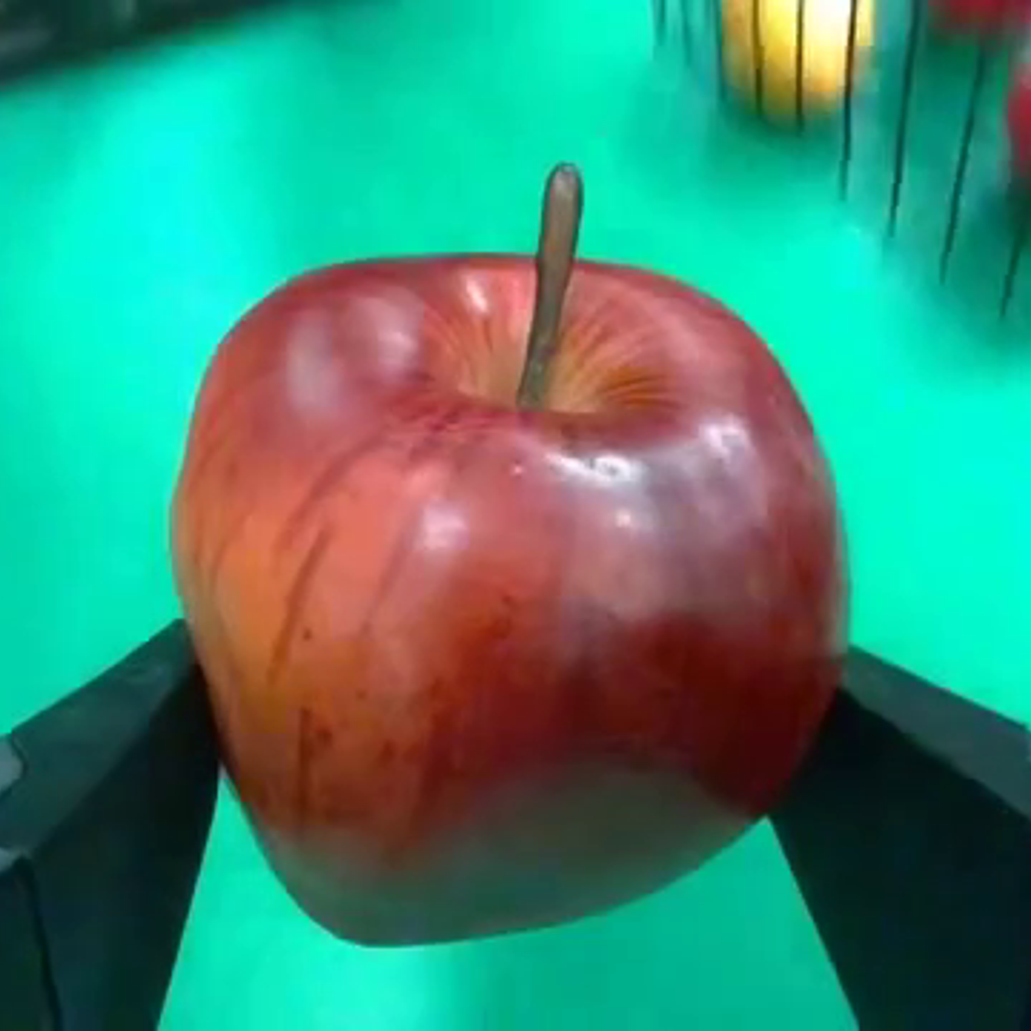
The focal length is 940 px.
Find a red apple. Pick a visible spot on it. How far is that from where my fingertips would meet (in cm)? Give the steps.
Where the fingertips would meet: pixel (509, 668), depth ≈ 10.9 cm
Red apple: pixel (508, 574), depth ≈ 7.0 cm
Forward = object depth - fingertip depth = 7.0 - 10.9 = -3.9 cm
Right of the fingertips ≈ -0.4 cm
Down from the fingertips ≈ -1.4 cm
Straight-line distance = √(forward² + right² + down²) = √((-3.9)² + (-0.4)² + (-1.4)²) = 4.2 cm
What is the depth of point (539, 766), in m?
0.07
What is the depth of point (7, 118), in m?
0.48
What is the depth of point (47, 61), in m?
0.49
